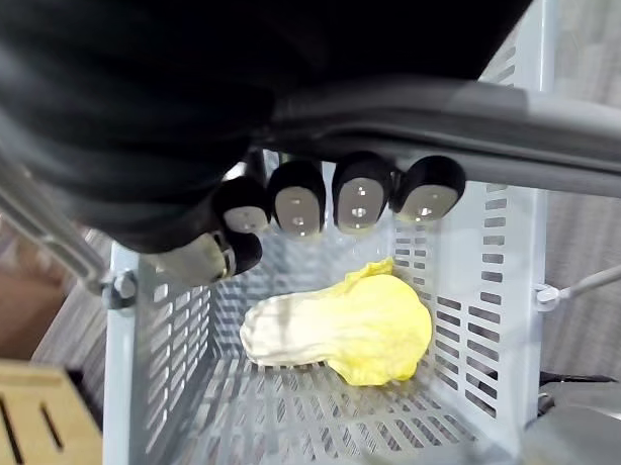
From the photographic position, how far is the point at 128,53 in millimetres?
42

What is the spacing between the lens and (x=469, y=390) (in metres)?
0.254

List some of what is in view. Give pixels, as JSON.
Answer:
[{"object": "yellow-white cabbage", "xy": [341, 331]}]

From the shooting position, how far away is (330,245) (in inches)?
15.01

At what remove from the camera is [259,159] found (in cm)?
9.7

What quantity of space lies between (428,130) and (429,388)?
29.8cm

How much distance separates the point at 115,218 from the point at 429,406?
0.301m

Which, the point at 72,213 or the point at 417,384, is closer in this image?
the point at 72,213

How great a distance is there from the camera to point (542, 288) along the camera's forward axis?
0.621 feet

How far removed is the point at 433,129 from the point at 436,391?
294 mm

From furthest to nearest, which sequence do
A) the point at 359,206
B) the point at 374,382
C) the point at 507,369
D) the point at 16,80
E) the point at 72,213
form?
1. the point at 374,382
2. the point at 507,369
3. the point at 359,206
4. the point at 72,213
5. the point at 16,80

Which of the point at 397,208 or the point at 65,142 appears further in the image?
the point at 397,208

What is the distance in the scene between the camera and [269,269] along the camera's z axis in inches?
14.56

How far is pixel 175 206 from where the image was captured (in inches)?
2.66

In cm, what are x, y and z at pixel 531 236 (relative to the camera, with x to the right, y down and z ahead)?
(14.2, 0.2, 19.9)

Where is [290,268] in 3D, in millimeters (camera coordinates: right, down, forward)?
(-24, 44, 374)

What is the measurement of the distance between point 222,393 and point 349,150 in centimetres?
27.4

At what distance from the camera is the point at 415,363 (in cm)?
29.3
